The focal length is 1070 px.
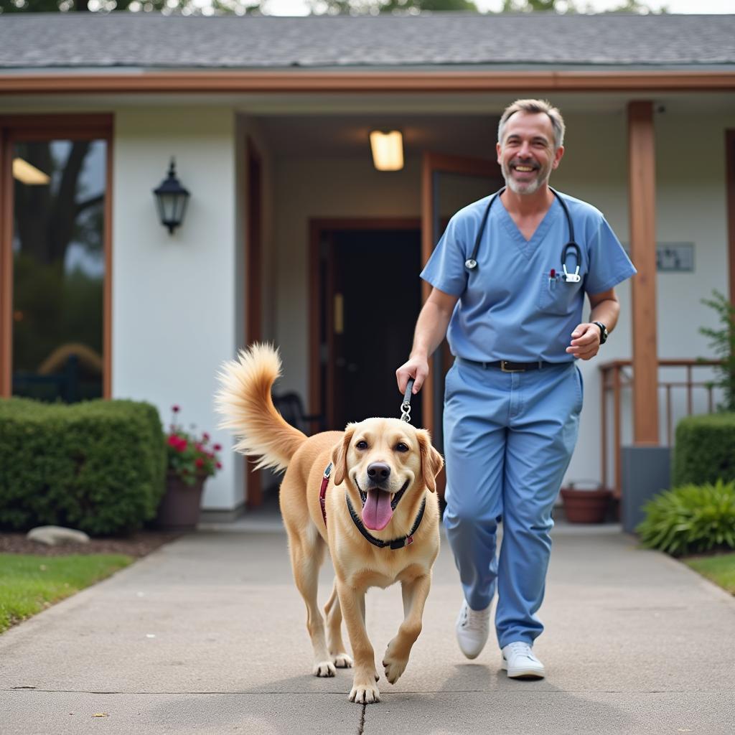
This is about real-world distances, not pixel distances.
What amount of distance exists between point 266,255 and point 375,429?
24.6ft

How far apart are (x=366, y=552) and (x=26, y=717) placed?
45.3 inches

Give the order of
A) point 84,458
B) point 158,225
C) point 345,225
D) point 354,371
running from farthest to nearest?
1. point 354,371
2. point 345,225
3. point 158,225
4. point 84,458

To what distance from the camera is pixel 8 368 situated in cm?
880

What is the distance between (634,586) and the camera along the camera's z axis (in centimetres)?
583

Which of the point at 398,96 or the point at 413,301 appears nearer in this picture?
the point at 398,96

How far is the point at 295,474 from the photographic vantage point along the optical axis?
410cm

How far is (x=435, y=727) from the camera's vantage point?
3.17 meters

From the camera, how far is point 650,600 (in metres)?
5.41

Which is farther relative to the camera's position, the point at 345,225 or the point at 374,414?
the point at 374,414

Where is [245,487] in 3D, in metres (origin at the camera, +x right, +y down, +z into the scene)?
(-1.10, 1.09, 9.66)

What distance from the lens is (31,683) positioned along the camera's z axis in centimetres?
365

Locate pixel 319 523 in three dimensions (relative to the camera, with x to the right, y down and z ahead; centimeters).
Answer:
(-17, 56, 384)

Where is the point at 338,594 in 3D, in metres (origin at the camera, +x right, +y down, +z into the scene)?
(-0.10, 0.78, 3.66)

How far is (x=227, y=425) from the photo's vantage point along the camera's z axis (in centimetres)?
437

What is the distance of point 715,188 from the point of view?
9.34 m

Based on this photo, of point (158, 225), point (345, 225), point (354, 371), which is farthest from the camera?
point (354, 371)

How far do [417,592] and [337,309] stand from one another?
28.0 feet

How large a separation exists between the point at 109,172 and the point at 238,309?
1.55 m

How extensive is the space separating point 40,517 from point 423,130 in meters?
5.23

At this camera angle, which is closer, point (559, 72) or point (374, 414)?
point (559, 72)

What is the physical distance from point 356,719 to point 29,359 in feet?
20.9

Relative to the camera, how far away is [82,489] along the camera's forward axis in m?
7.21
